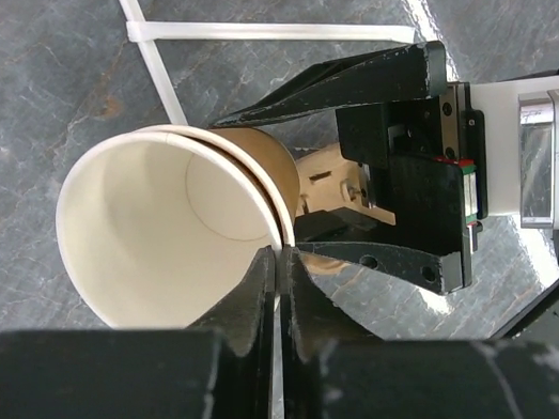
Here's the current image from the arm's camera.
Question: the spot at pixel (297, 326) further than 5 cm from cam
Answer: Yes

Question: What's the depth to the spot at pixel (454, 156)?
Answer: 18.8 cm

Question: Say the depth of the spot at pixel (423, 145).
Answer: 20.8 cm

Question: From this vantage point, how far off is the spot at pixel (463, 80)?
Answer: 39.7 cm

